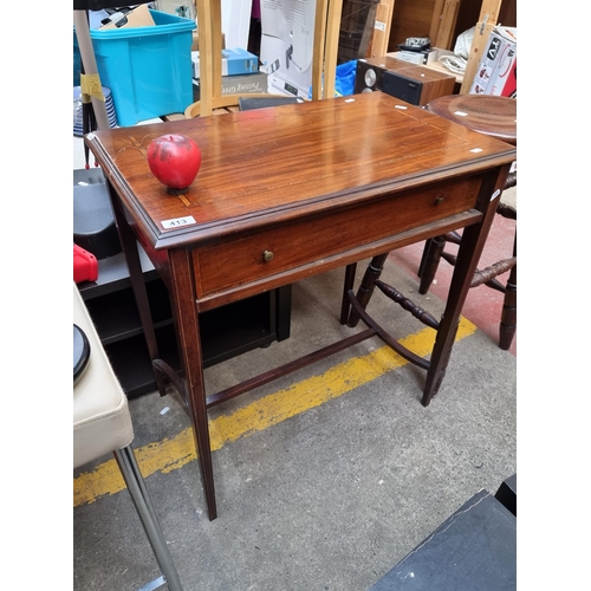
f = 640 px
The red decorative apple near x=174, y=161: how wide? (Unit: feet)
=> 0.3 ft
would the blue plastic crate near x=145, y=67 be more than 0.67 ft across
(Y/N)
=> Y
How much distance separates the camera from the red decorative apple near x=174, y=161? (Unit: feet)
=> 3.1 ft
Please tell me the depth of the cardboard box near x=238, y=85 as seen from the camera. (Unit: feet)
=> 7.3 ft
